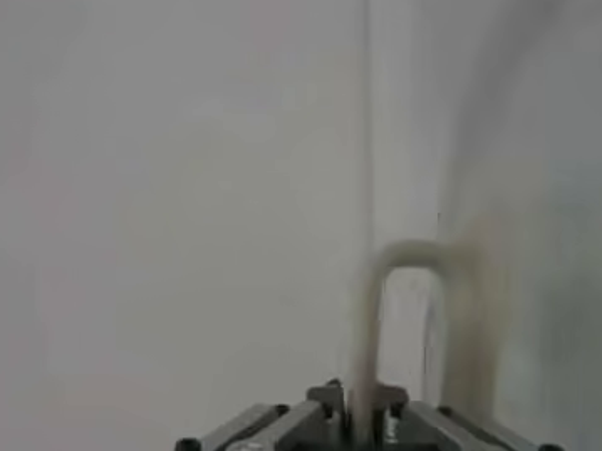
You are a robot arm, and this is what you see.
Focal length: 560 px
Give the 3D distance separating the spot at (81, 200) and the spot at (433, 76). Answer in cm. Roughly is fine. 35
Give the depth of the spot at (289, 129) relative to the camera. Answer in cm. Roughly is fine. 56
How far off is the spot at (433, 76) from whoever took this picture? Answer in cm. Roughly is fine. 45
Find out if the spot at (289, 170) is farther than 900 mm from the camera Nope
